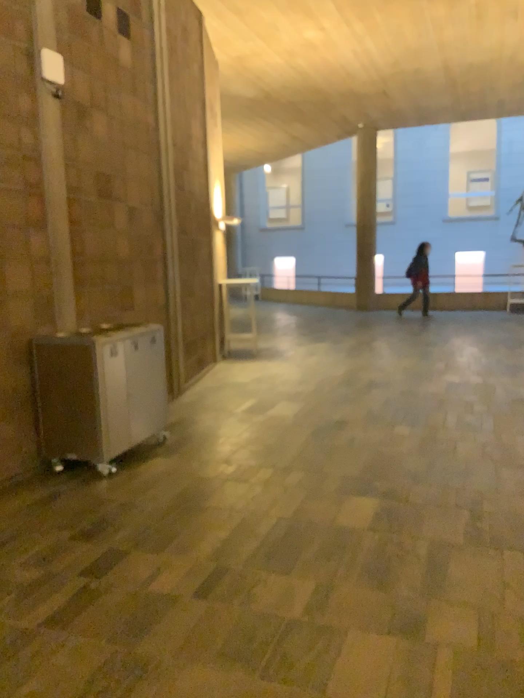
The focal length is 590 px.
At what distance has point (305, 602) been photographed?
8.55 ft

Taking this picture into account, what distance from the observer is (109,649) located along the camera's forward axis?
7.70ft

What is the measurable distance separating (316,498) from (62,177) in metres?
3.04

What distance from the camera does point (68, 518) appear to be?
11.6 ft

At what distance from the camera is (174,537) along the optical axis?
3.26 meters

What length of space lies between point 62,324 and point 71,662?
280 centimetres

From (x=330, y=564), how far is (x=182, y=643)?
873 mm

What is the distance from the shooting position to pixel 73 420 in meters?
4.30

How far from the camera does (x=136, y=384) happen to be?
4.69 m

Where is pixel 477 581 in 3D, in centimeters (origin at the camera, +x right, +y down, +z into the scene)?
(101, 112, 276)

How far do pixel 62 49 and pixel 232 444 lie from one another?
10.9 ft

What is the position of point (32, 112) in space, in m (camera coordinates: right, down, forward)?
(-1.65, -1.66, 4.26)

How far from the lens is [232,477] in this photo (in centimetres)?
411

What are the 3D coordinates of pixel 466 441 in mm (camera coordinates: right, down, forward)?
(1635, 798, 4676)

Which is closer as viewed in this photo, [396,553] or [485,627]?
[485,627]

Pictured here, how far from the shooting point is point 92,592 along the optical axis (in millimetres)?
2746

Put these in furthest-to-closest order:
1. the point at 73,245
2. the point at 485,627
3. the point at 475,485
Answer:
1. the point at 73,245
2. the point at 475,485
3. the point at 485,627

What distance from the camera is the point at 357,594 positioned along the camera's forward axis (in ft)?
8.73

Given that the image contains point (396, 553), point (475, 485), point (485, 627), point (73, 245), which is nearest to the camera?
point (485, 627)

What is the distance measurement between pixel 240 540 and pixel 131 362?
74.9 inches

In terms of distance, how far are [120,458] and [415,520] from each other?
90.6 inches

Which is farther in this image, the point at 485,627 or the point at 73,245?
the point at 73,245

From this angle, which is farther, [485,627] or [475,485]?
[475,485]
